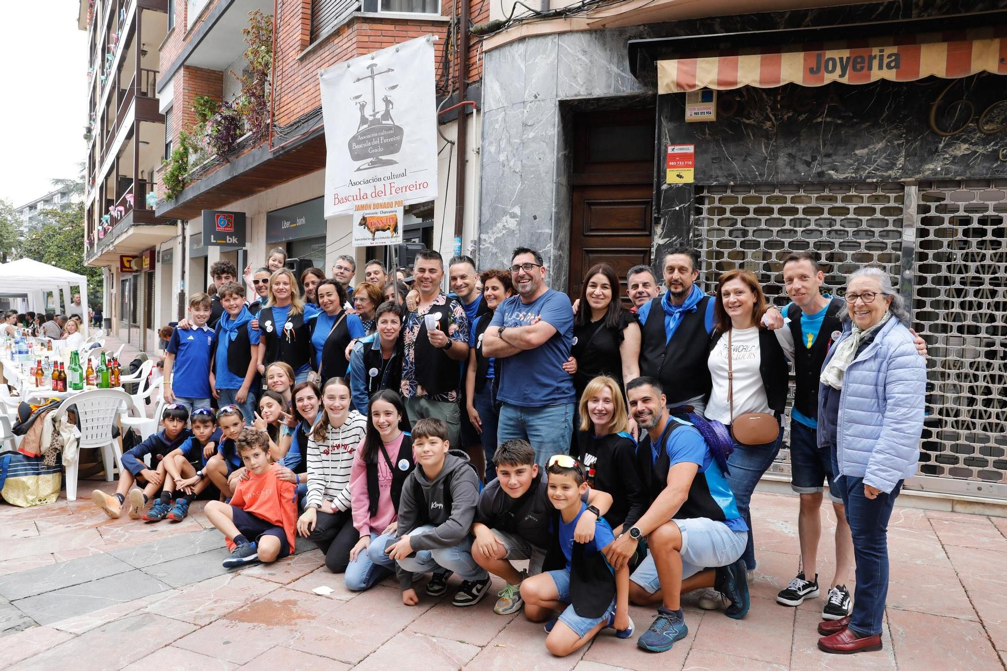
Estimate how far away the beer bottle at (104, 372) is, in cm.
727.0
